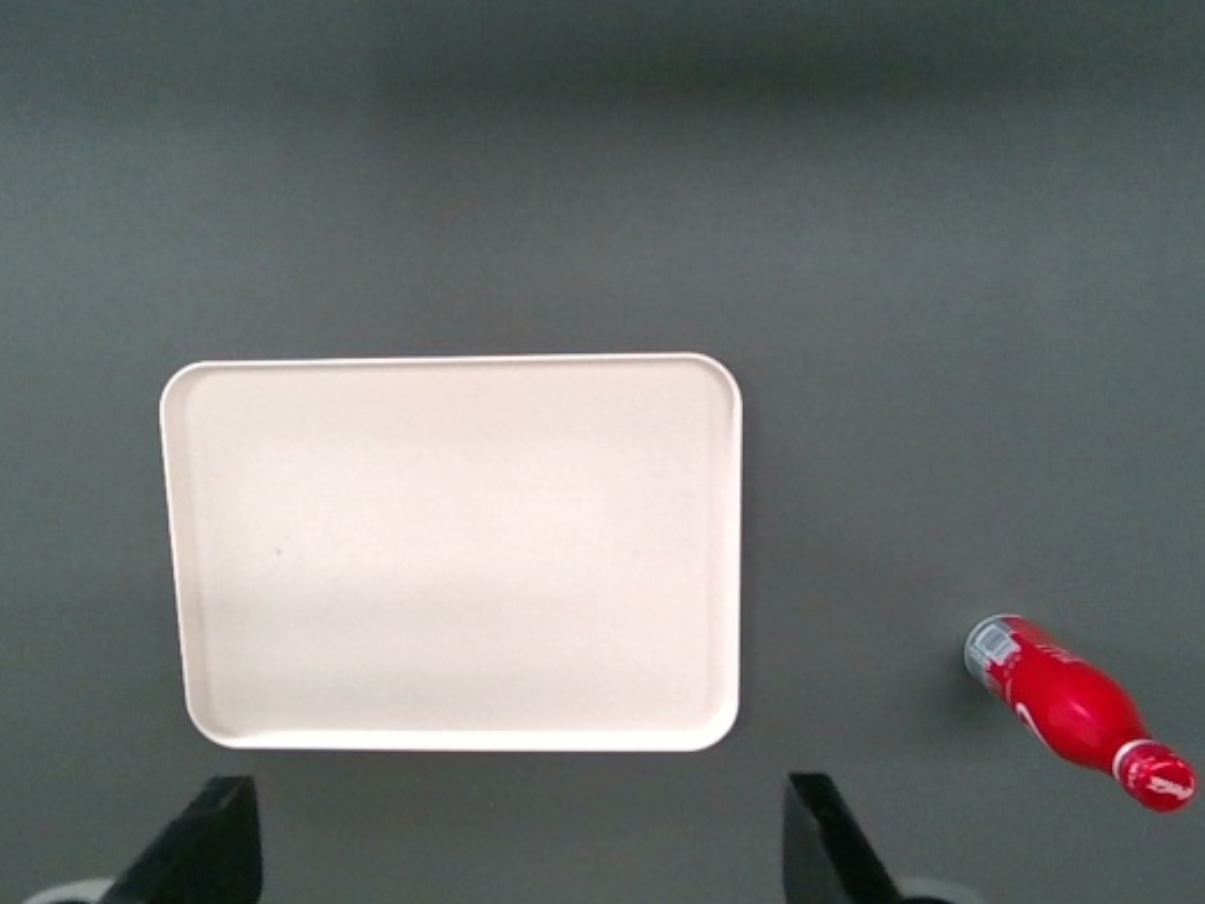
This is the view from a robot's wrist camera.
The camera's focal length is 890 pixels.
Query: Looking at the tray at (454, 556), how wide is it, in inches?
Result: 10.5
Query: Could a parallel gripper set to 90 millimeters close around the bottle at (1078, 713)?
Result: Yes
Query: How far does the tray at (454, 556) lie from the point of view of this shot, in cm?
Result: 59.3
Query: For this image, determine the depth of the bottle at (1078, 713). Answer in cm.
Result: 46.2
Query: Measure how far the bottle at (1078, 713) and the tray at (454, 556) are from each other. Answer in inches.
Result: 14.7
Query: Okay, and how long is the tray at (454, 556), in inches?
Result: 15.0
